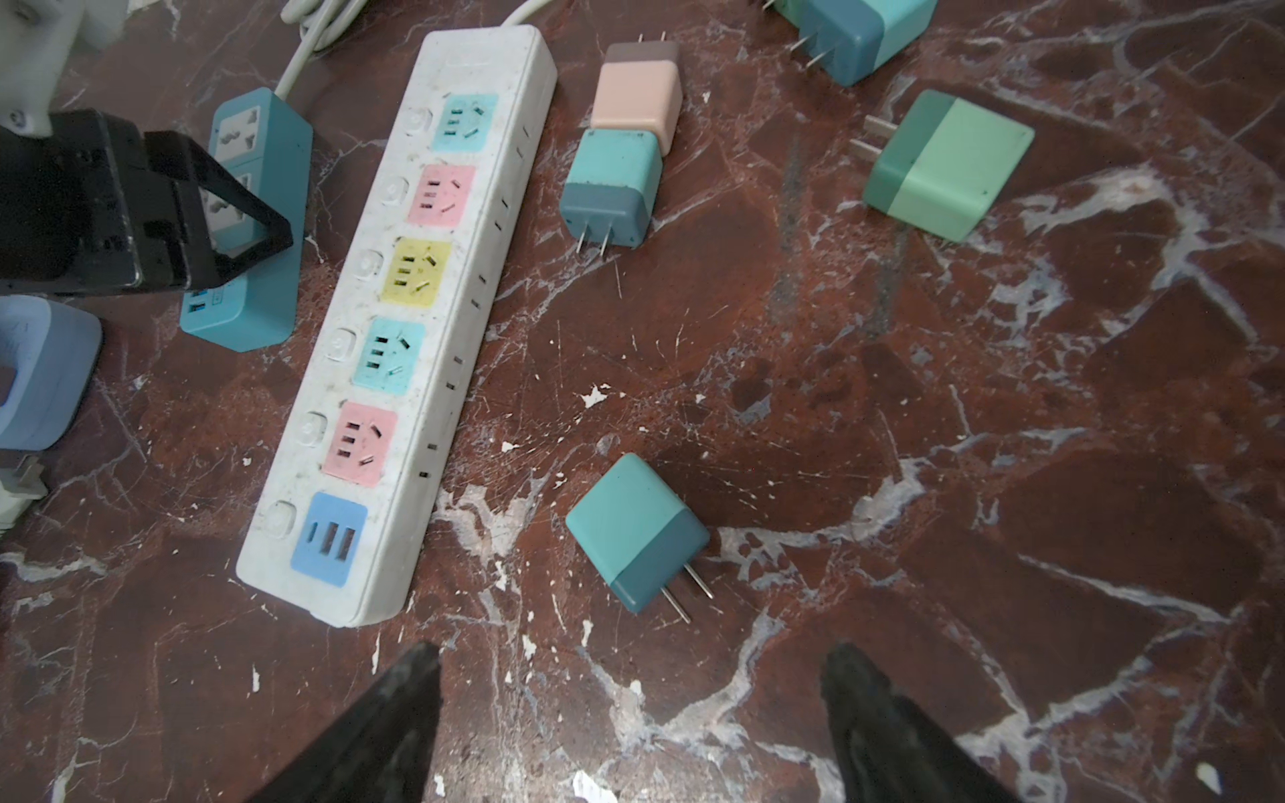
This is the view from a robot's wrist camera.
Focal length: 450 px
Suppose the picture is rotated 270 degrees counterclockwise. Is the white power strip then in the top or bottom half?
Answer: top
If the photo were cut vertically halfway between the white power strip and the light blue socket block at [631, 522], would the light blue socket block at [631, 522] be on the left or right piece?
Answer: right
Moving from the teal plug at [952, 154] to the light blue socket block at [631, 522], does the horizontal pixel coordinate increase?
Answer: no
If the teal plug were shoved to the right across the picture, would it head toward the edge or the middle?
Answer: the edge
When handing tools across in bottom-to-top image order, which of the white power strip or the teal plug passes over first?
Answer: the white power strip
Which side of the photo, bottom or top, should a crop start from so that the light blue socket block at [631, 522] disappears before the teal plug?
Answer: bottom
